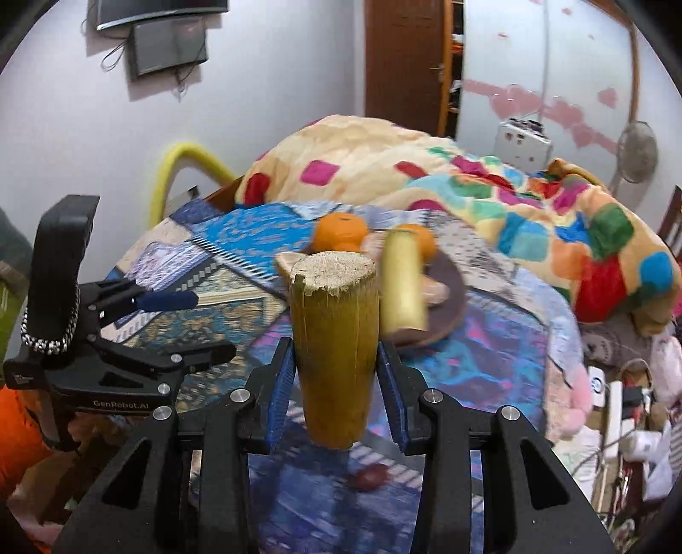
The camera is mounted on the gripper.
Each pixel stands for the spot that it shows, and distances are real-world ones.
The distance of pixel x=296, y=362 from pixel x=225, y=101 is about 62 inches.
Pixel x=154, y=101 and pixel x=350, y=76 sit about 81 inches from each other.
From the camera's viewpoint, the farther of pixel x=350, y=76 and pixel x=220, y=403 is pixel x=350, y=76.
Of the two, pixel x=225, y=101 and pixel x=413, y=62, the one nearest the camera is pixel x=225, y=101.
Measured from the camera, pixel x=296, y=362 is 5 inches away.
